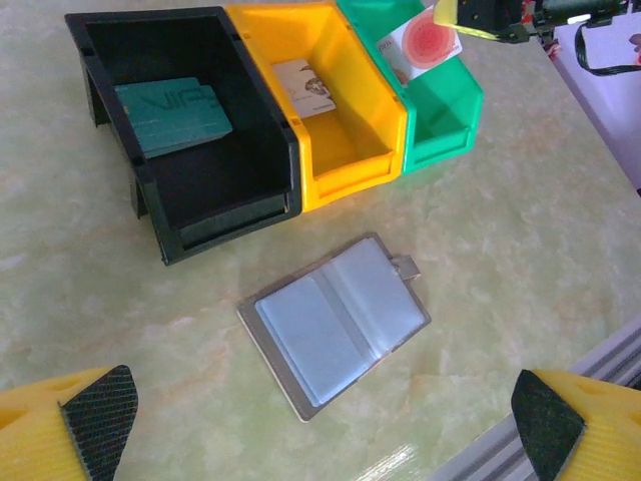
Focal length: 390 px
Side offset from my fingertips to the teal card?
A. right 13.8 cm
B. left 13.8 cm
B
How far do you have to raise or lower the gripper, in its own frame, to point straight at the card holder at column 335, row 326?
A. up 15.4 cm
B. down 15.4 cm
B
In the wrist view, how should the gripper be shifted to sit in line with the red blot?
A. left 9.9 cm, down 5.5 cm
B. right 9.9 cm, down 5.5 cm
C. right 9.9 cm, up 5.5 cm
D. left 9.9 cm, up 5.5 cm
C
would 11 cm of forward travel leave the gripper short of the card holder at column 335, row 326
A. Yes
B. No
A
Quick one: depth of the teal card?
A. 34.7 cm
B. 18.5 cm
A
